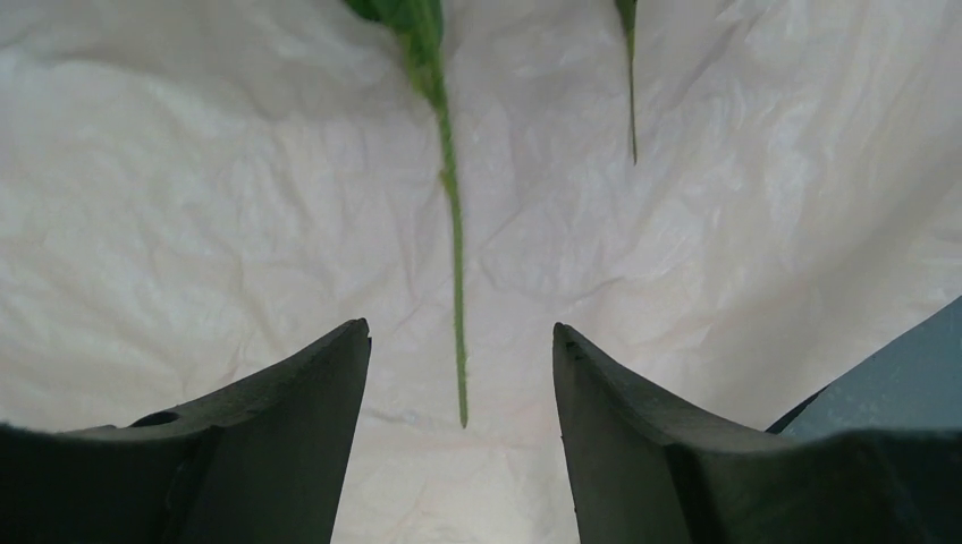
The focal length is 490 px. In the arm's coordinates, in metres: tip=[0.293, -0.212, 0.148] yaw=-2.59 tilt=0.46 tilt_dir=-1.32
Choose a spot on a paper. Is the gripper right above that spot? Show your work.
Paper: at (225, 210)
Where the gripper would land: (434, 199)
Gap right in the image ≈ -0.109 m
Gap up in the image ≈ 0.000 m
Image right, in the arm's axes = (cos(yaw), sin(yaw)) = (cos(-2.59), sin(-2.59)) = (-0.852, -0.524)
Image up, in the arm's axes = (-sin(yaw), cos(yaw)) = (0.524, -0.852)
Move = gap right × image right + gap up × image up = -0.109 × (-0.852, -0.524) + 0.000 × (0.524, -0.852) = (0.093, 0.057) m
Target = tip + move = (0.293, -0.212) + (0.093, 0.057) = (0.386, -0.155) m
Length of the move = √(0.093² + 0.057²) = 0.109 m
Lined up (within 0.02 m)? 0.109 ≥ 0.02, so no
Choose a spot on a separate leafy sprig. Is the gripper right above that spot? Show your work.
Separate leafy sprig: at (412, 28)
Where the gripper would land: (434, 199)
Gap right in the image ≈ -0.008 m
Gap up in the image ≈ 0.085 m
Image right, in the arm's axes = (cos(yaw), sin(yaw)) = (cos(-2.59), sin(-2.59)) = (-0.852, -0.524)
Image up, in the arm's axes = (-sin(yaw), cos(yaw)) = (0.524, -0.852)
Move = gap right × image right + gap up × image up = -0.008 × (-0.852, -0.524) + 0.085 × (0.524, -0.852) = (0.051, -0.068) m
Target = tip + move = (0.293, -0.212) + (0.051, -0.068) = (0.344, -0.280) m
Length of the move = √(0.051² + (-0.068)²) = 0.085 m
Lined up (within 0.02 m)? 0.085 ≥ 0.02, so no
